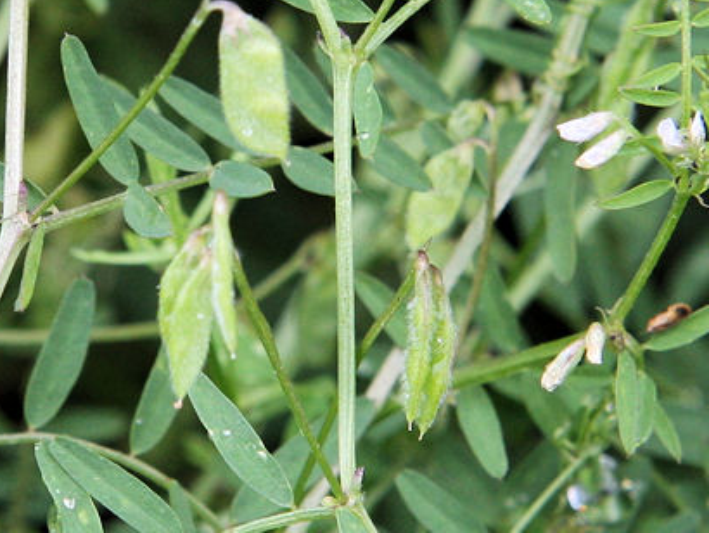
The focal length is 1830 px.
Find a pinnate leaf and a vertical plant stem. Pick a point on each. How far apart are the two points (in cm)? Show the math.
Pinnate leaf: pixel (61, 353), depth ≈ 11.7 cm
Vertical plant stem: pixel (346, 262), depth ≈ 9.8 cm
Offset across the image ≈ 1.9 cm
Depth offset = 11.7 - 9.8 = 1.9 cm
Total distance = √(offset across the image² + depth offset²) = √(1.9² + 1.9²) = 2.7 cm
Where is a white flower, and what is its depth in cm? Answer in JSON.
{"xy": [585, 127], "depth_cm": 10.2}
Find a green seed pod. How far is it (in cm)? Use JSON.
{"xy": [427, 346], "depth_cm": 9.9}
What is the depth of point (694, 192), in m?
0.100
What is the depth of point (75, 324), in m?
0.117
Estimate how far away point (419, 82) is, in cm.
13.0
